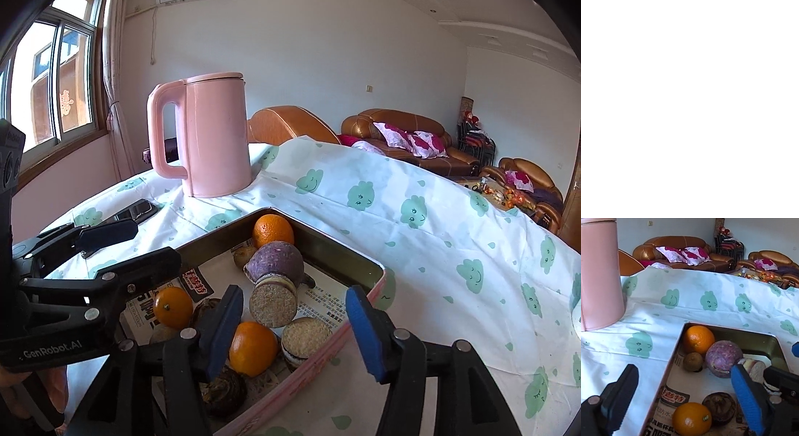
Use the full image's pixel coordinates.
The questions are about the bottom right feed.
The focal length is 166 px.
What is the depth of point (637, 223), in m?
2.271
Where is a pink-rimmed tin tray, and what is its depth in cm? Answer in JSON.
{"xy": [756, 340], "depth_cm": 24.1}
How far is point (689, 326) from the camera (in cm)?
24.8
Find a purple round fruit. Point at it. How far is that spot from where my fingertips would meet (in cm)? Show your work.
Where the fingertips would meet: at (683, 367), depth ≈ 13.1 cm
Purple round fruit: at (723, 358), depth ≈ 19.2 cm
Ahead = object depth − fingertip depth = 19.2 − 13.1 = 6.1 cm
Right of the fingertips ≈ 4.6 cm
Down from the fingertips ≈ 0.6 cm
Total distance = √(ahead² + right² + down²) = √(6.1² + 4.6² + 0.6²) = 7.7 cm
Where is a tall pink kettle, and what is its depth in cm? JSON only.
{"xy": [591, 272], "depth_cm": 24.9}
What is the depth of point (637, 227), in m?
2.312
